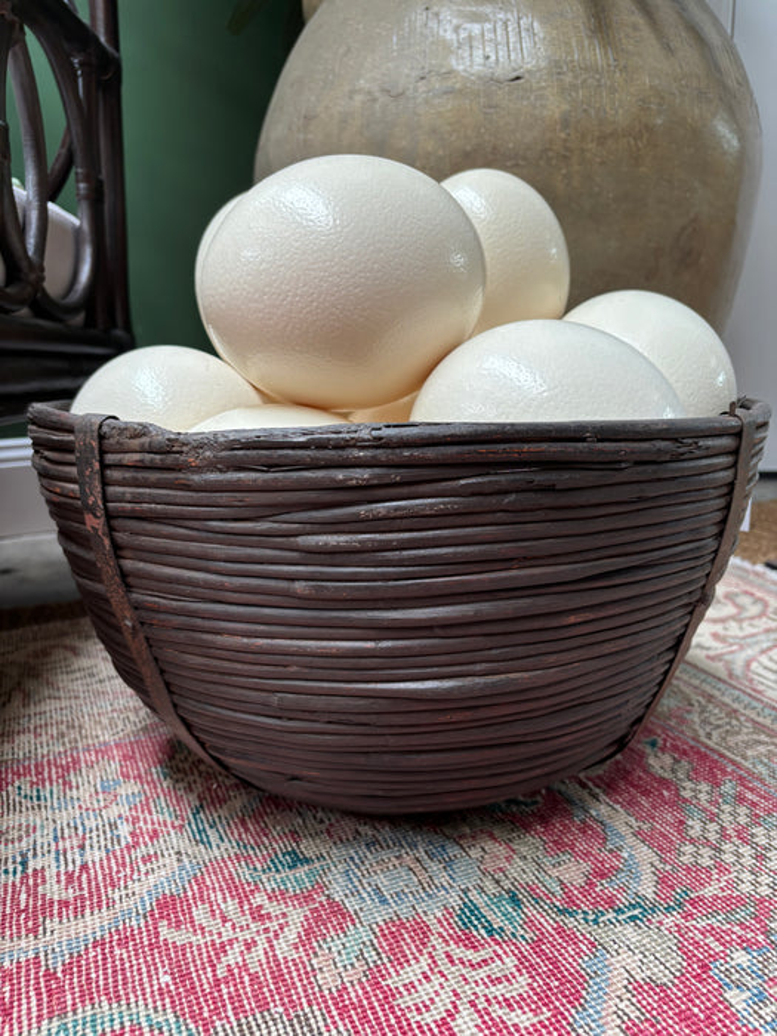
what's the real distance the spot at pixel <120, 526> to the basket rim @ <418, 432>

approx. 178mm

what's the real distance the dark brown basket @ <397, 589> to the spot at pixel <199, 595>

approx. 109mm

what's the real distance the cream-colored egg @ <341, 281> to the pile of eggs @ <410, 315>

approx. 45mm

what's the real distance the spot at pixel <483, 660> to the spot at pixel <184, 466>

approx. 179mm

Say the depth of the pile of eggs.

approx. 609mm

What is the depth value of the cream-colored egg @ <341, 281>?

approx. 593mm

